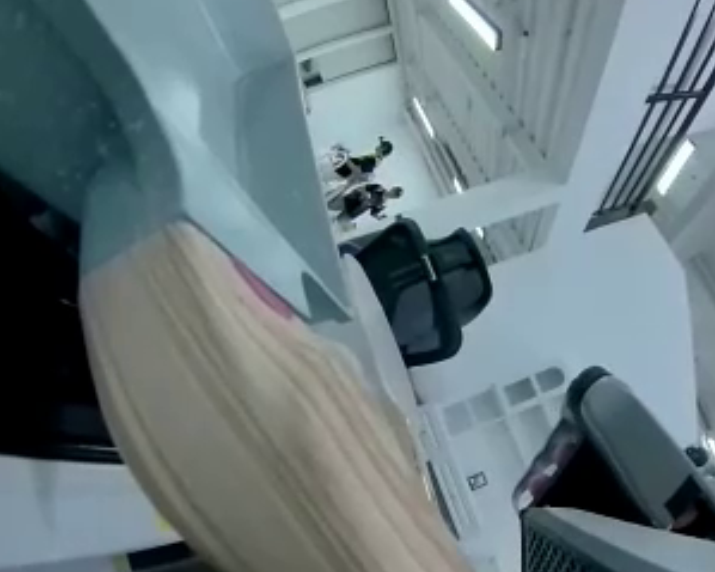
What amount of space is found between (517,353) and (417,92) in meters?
6.269

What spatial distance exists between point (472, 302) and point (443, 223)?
2.556 m

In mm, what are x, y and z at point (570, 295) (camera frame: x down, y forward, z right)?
(66, 4203, 2771)

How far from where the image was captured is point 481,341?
14.049ft

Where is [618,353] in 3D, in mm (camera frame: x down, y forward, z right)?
(816, 3789, 3334)

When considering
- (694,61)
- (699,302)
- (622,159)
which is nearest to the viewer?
(694,61)

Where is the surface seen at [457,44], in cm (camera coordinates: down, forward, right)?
(-443.5, 590.3, 152.2)

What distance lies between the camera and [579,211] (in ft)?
12.901

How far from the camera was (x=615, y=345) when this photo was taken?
12.555 feet

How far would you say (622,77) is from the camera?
2.342 metres

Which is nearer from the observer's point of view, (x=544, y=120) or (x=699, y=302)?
(x=544, y=120)

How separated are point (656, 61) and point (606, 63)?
21.38 inches

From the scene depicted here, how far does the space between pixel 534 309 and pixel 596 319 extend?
88.2 centimetres

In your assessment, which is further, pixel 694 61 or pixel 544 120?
pixel 544 120

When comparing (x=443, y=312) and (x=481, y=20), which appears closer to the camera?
(x=443, y=312)

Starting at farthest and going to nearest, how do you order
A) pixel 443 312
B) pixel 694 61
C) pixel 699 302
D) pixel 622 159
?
pixel 699 302, pixel 622 159, pixel 694 61, pixel 443 312

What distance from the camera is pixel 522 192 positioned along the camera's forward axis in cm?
364.0

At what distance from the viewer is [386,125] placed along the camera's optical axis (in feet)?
25.285

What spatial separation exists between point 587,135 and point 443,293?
8.880 feet

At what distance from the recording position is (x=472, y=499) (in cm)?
345.9

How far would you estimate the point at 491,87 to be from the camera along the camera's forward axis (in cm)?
537.3

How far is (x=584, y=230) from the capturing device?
4537 millimetres

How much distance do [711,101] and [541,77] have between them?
219.3 centimetres
